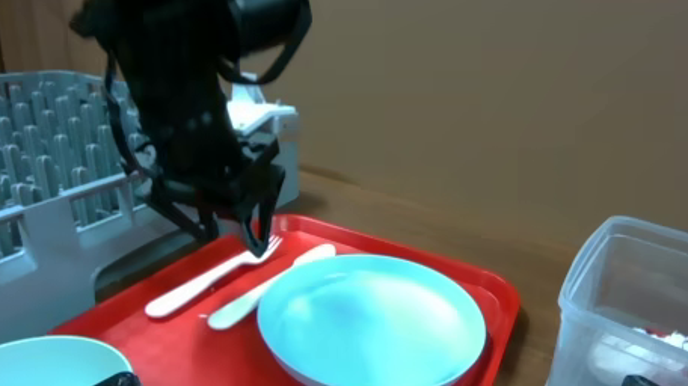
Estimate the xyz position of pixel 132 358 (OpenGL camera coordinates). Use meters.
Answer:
(-0.154, -0.121, -0.362)

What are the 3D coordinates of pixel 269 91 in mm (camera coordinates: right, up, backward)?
(-110, 152, -756)

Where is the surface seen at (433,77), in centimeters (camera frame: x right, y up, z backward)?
(11.3, 14.4, -61.3)

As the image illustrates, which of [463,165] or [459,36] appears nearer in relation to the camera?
[459,36]

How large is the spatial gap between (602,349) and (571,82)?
1.158ft

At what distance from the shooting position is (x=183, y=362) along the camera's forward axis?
0.36 m

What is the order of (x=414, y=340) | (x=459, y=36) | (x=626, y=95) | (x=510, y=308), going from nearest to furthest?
(x=414, y=340)
(x=510, y=308)
(x=626, y=95)
(x=459, y=36)

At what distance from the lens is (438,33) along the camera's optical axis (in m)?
0.59

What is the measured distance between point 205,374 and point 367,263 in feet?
0.61

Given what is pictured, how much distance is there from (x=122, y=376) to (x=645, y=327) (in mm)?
445

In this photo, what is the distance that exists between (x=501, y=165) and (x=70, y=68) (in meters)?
0.83

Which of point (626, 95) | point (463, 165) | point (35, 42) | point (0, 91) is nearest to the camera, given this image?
point (626, 95)

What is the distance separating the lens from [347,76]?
67.7 cm

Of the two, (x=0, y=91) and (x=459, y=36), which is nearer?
(x=459, y=36)

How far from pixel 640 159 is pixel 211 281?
463 millimetres

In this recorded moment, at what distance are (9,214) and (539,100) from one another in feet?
1.68

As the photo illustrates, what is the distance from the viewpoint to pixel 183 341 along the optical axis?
15.04 inches

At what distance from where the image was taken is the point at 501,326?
1.346 feet

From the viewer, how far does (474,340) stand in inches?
14.81

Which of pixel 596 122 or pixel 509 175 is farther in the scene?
pixel 509 175

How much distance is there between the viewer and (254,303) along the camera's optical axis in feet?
1.38

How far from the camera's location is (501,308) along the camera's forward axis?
0.44 metres

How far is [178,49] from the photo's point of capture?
0.964 ft
